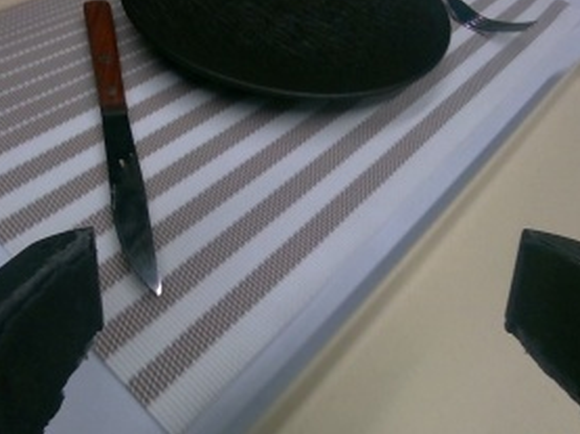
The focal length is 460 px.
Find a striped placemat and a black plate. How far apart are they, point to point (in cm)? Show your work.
Striped placemat: at (260, 219), depth ≈ 20.8 cm
Black plate: at (292, 15), depth ≈ 29.8 cm
Offset across the image ≈ 13.5 cm
Depth offset = 29.8 - 20.8 = 9.0 cm
Total distance = √(offset across the image² + depth offset²) = √(13.5² + 9.0²) = 16.2 cm
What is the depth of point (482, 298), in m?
0.194
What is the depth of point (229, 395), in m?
0.161
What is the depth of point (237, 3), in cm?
29.7
